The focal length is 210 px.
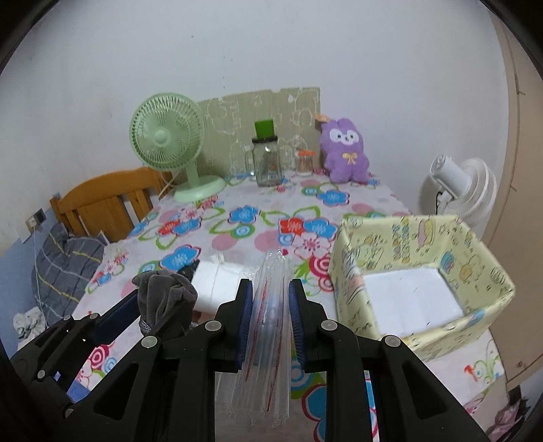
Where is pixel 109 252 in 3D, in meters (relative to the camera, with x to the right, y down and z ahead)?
(-0.574, 0.070, 0.587)

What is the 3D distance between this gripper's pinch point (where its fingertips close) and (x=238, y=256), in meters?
0.227

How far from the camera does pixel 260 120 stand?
599 mm

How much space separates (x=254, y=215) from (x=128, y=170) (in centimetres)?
61.9

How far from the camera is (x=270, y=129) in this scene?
50.4 centimetres

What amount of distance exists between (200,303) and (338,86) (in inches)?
26.98

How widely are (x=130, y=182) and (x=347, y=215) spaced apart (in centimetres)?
78.4

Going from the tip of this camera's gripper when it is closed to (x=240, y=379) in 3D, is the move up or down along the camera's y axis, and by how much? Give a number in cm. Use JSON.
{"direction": "down", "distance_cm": 4.6}

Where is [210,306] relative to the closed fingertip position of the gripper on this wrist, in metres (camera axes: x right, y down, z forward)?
(-0.066, 0.044, 0.085)

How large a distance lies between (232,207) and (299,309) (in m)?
0.437

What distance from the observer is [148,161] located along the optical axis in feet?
1.551

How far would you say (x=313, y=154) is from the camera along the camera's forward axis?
56.2 centimetres

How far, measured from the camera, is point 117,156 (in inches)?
25.47

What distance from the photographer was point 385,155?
2.075 ft

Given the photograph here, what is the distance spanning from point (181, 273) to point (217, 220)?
0.216 meters

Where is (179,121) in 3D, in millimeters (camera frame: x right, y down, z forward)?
(-211, -260, 406)

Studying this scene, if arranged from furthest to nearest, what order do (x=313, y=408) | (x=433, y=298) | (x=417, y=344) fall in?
(x=433, y=298)
(x=313, y=408)
(x=417, y=344)

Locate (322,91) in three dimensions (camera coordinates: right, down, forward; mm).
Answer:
(164, -442, 534)

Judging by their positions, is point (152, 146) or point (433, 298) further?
point (152, 146)

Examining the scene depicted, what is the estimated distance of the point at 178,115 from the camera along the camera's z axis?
1.301 ft

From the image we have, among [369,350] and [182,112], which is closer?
[369,350]

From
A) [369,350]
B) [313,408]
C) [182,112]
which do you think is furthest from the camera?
[182,112]

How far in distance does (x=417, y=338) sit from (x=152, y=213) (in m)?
0.642

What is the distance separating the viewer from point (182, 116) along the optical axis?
401mm

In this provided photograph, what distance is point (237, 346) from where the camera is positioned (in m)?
0.070

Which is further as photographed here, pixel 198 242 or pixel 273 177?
pixel 273 177

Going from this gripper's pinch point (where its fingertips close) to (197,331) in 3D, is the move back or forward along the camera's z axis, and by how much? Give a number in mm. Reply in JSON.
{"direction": "back", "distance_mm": 55}
